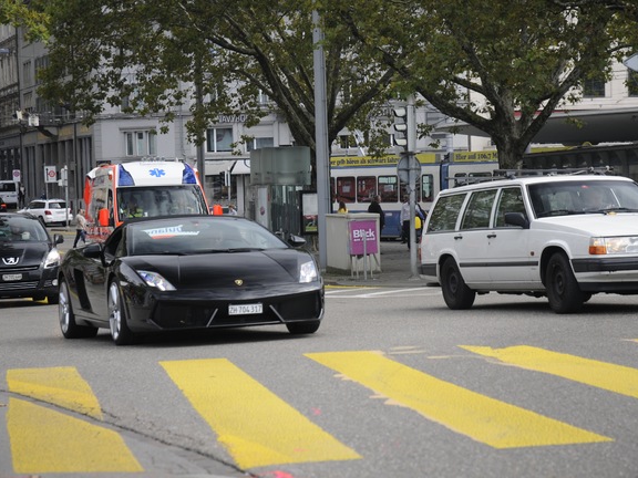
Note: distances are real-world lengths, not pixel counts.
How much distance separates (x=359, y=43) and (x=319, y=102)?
17.8ft

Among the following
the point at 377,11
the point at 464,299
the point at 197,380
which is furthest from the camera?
the point at 377,11

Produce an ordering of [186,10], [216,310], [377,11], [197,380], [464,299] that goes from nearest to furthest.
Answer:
[197,380], [216,310], [464,299], [377,11], [186,10]

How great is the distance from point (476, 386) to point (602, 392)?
2.98 feet

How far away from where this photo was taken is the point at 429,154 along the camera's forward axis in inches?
2296

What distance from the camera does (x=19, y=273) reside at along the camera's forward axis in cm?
2359

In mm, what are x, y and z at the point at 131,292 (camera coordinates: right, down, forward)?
(-1741, 498, 13673)

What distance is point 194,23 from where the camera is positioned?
128 feet

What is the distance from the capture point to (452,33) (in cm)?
3124

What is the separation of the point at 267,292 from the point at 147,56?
27.4m

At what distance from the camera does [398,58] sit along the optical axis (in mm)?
33710

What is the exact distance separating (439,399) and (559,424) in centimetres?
131

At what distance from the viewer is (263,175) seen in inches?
1648

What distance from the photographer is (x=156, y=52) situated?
4024 cm

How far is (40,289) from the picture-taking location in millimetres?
23727

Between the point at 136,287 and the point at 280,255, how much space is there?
1491 mm

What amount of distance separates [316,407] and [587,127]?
3804 centimetres

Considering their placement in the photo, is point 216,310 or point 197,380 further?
point 216,310

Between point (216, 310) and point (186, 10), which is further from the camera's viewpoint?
point (186, 10)

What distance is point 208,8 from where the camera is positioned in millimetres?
38672

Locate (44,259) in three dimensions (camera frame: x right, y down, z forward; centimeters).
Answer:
(-445, 33, 2395)

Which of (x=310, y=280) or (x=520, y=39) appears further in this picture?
(x=520, y=39)

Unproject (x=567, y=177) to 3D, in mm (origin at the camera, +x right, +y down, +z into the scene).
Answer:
(2955, -731, 17500)
